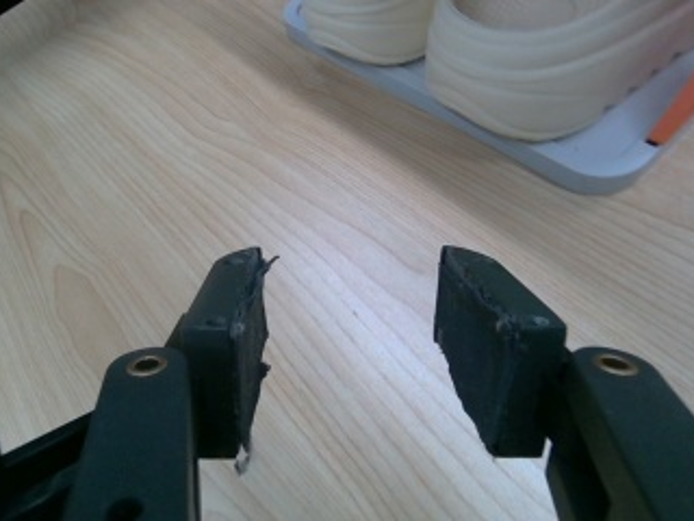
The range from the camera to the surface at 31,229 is 266 mm.
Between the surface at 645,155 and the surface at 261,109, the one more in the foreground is the surface at 645,155.
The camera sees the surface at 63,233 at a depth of 260 mm.
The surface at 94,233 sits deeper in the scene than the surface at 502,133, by 37 mm.
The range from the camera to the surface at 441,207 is 228 mm.
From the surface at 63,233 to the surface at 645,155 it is 296 mm.
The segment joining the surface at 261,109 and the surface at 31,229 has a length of 155 mm.
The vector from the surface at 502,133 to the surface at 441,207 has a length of 42 mm.
